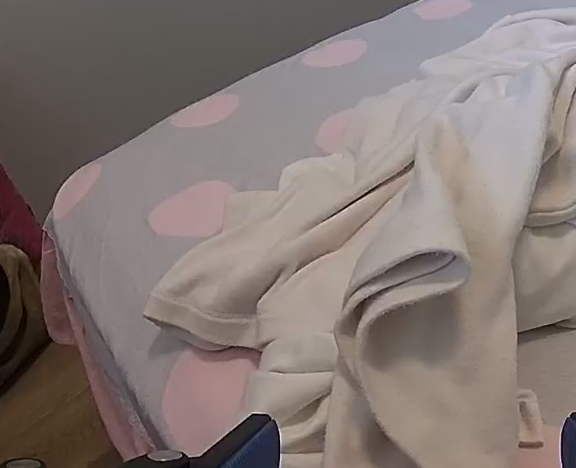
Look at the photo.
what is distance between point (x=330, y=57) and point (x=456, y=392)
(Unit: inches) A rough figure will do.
Point (x=330, y=57) and point (x=456, y=392) are 20 inches apart.
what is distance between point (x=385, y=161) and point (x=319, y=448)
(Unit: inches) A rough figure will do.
Point (x=385, y=161) and point (x=319, y=448) are 7 inches apart.
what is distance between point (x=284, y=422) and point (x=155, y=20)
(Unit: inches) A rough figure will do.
Point (x=284, y=422) and point (x=155, y=20) are 52 inches apart.
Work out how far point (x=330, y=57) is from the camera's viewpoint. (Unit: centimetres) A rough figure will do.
The distance from the camera to point (x=330, y=57) is 68 centimetres.
